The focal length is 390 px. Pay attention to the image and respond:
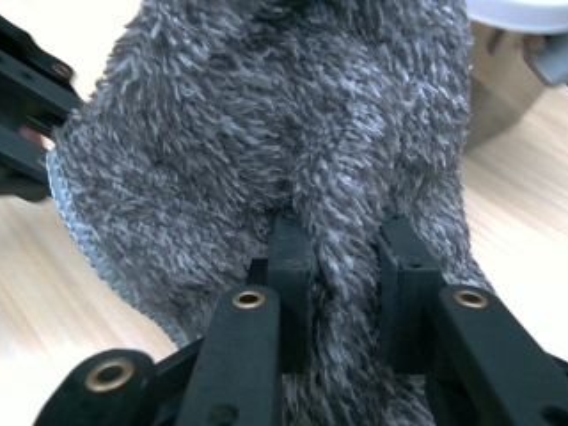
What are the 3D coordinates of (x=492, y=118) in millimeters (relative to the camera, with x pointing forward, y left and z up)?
(245, -137, 62)

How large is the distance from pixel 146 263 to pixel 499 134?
0.921ft

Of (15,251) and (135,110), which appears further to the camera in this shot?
(15,251)

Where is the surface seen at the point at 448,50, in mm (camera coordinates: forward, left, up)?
(90, -39, 39)

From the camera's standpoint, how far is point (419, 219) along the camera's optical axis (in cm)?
10.5

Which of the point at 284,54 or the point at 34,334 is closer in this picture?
the point at 284,54

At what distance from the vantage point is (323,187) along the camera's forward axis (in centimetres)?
8.8

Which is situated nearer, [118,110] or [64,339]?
[118,110]

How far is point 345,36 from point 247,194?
0.150 ft

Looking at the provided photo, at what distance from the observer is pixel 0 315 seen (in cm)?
20.9

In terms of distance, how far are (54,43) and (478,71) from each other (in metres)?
0.34

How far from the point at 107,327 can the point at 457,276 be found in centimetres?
17.8

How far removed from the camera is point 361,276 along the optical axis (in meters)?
0.08

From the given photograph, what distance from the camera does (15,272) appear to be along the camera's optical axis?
8.77 inches

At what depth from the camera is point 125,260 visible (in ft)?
0.32

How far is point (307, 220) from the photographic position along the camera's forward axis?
0.09 m

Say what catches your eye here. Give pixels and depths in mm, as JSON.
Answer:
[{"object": "grey fuzzy cloth", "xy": [283, 132], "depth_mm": 95}]

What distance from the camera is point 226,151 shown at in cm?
9.5
